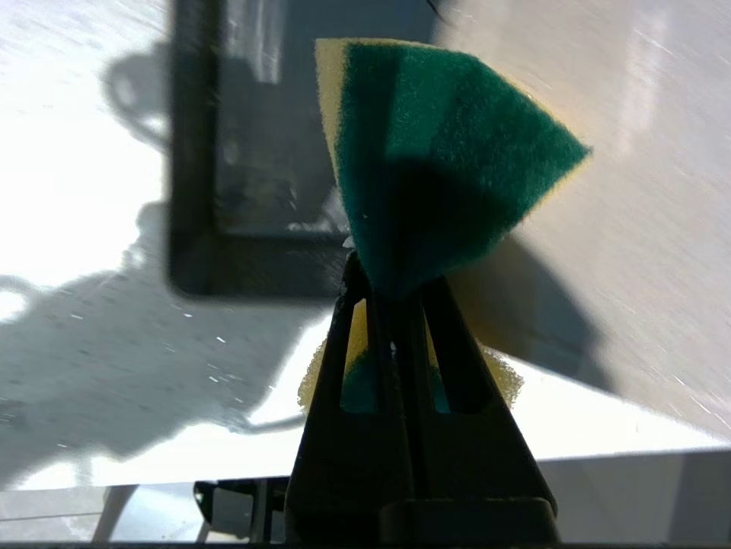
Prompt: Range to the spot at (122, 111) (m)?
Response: 0.229 m

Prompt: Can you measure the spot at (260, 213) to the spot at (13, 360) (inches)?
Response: 5.5 in

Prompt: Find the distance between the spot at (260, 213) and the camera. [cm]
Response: 25.6 cm

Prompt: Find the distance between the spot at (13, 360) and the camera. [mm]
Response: 230 mm

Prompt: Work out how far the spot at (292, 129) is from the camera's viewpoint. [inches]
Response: 10.2 in

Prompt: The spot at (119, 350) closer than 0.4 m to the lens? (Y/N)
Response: Y

